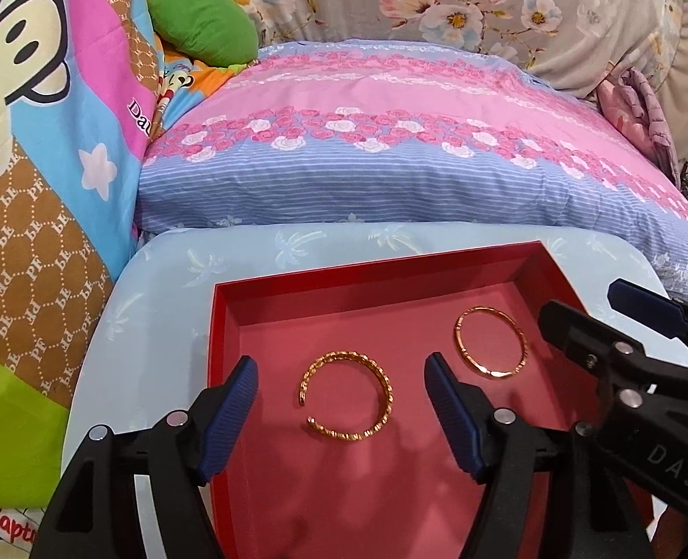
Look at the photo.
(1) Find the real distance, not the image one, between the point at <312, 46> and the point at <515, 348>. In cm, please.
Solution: 93.5 cm
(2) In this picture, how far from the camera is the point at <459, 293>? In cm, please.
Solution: 22.2 cm
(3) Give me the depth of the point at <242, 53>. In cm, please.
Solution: 54.9 cm
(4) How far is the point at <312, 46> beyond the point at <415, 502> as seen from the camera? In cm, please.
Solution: 56.5 cm
